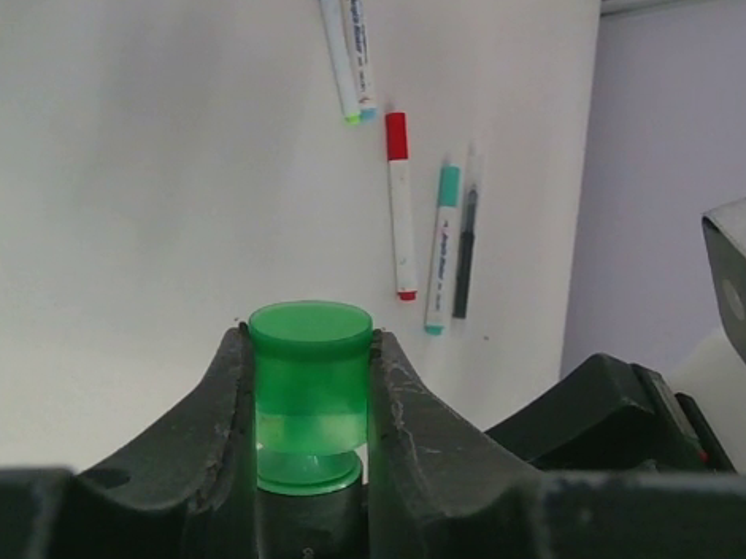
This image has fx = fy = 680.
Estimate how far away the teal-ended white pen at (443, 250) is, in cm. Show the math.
True span ~ 12.4 cm
Edges: (435, 334), (453, 164)
Span in pixels = sqrt((453 - 435)**2 + (334 - 164)**2) = 171 px
Distance = focal length * true span / span in pixels = 680 * 12.4 / 171 = 49.3 cm
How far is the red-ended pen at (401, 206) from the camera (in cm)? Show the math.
True span ~ 12.3 cm
Edges: (395, 111), (407, 300)
Span in pixels = sqrt((407 - 395)**2 + (300 - 111)**2) = 189 px
Distance = focal length * true span / span in pixels = 680 * 12.3 / 189 = 44.3 cm
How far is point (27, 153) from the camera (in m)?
0.257
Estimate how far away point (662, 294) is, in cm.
69.7
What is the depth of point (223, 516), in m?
0.079
